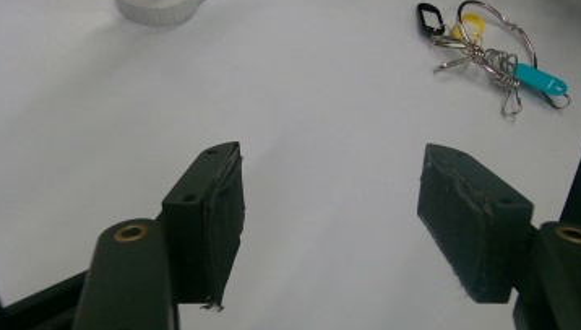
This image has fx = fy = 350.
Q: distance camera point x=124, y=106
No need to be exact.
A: Around 9 inches.
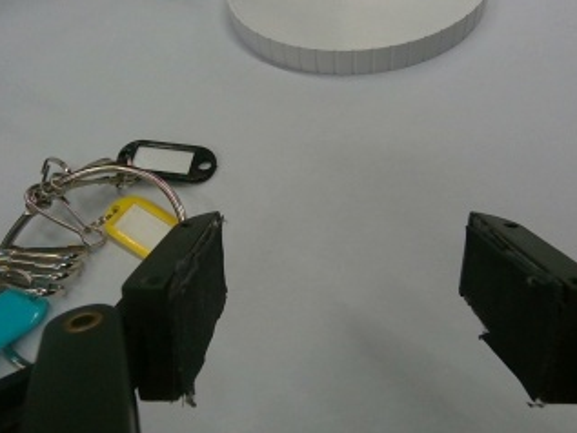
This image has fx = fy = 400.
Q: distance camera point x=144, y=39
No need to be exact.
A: Around 11 inches.
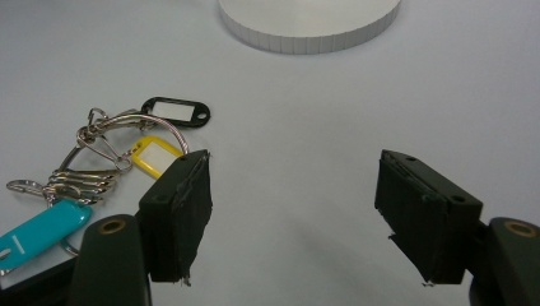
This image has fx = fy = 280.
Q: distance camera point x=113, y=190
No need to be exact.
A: Around 7 inches.
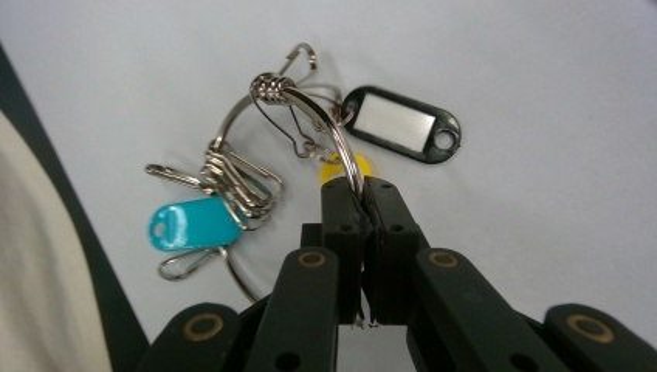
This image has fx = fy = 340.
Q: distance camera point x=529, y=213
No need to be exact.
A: Around 5 inches.
